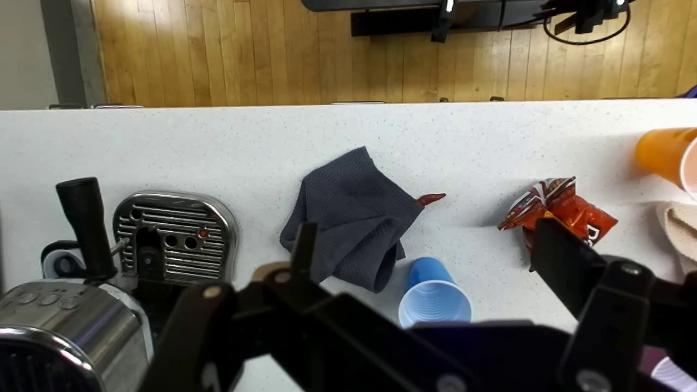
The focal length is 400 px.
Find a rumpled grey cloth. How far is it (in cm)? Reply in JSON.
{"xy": [356, 202], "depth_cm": 57.2}
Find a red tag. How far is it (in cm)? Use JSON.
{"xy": [432, 200], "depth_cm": 57.1}
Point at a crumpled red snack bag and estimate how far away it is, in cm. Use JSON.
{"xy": [572, 212], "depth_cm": 50.1}
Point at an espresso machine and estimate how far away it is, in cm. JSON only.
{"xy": [109, 310], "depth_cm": 38.4}
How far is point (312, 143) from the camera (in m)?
0.578
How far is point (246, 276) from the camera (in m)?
0.638
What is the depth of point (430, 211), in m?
0.584
